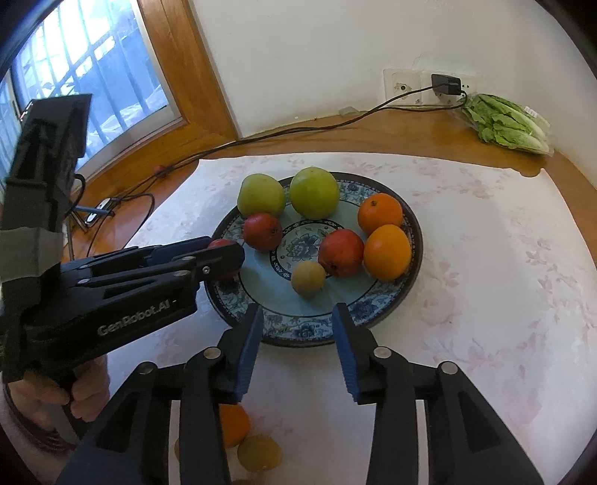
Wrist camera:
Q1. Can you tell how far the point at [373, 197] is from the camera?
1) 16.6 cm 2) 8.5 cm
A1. 1) 16.6 cm

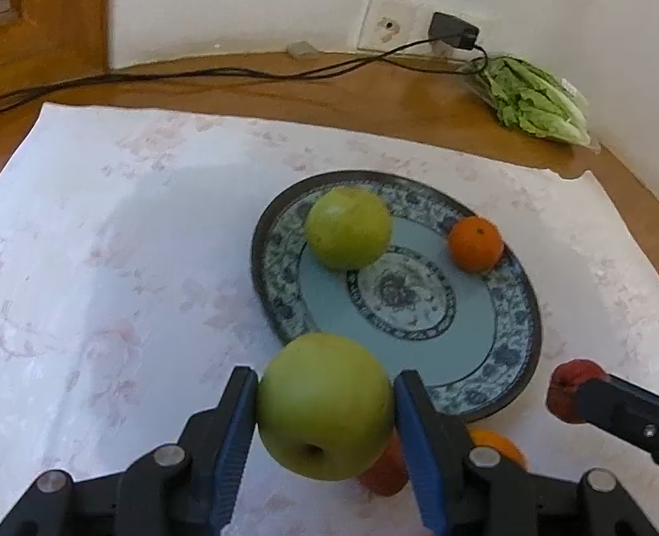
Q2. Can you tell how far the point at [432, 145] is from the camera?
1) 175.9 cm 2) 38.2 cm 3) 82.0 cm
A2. 2) 38.2 cm

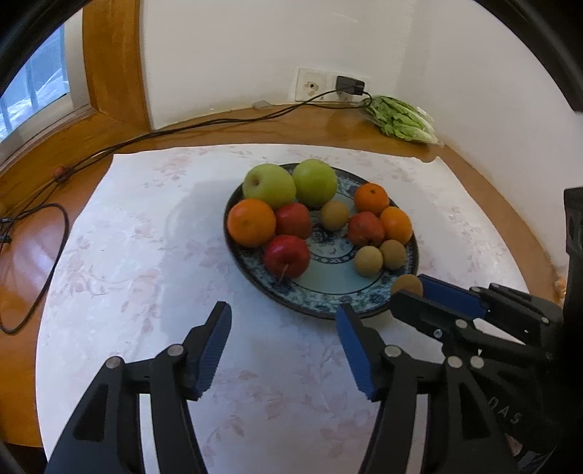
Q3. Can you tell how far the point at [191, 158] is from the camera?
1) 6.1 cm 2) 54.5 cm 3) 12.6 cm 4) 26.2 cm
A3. 4) 26.2 cm

